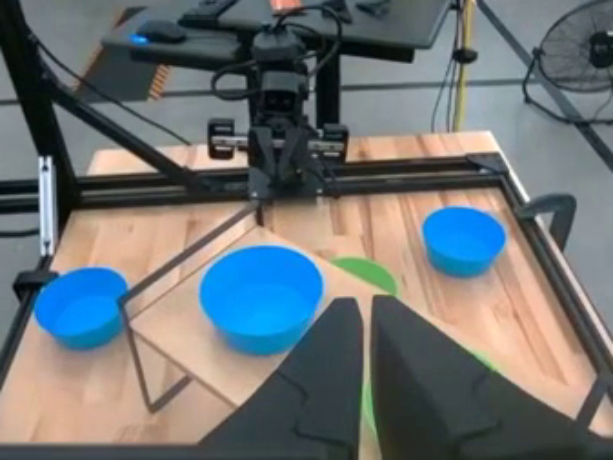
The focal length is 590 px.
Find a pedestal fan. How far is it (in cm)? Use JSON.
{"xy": [602, 51], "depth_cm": 273.1}
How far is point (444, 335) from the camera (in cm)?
8.5
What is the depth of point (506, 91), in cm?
315.6
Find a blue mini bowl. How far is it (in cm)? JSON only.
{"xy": [466, 237], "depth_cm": 87.1}
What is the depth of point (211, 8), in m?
1.426
